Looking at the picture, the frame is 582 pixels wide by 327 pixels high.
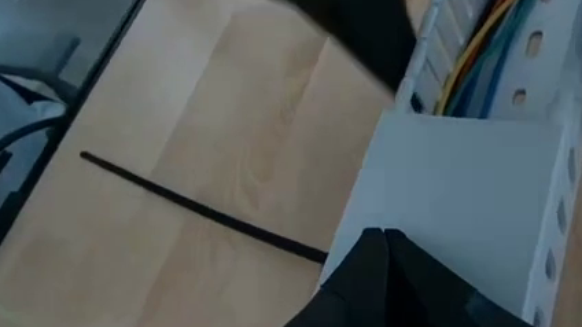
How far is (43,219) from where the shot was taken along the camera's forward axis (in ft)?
0.961

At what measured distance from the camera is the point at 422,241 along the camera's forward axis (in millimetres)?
99

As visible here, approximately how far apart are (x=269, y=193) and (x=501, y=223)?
122 millimetres

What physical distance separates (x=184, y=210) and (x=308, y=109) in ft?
0.261

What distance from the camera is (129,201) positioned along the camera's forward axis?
0.254 metres

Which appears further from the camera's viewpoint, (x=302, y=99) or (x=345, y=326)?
(x=302, y=99)

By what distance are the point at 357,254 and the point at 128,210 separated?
190 millimetres

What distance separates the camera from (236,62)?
9.82 inches

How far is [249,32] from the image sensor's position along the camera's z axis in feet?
0.832

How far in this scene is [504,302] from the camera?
0.279 feet

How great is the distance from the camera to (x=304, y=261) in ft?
0.576

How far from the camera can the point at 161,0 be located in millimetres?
322

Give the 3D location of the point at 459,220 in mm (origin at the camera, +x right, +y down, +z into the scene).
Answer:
(38, 13, 96)

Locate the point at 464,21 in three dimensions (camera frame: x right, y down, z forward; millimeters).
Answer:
(49, -40, 122)

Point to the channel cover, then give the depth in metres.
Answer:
(464, 216), 0.095 metres

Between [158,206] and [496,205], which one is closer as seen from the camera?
[496,205]

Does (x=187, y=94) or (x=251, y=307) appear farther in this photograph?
(x=187, y=94)

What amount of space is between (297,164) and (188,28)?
0.141m
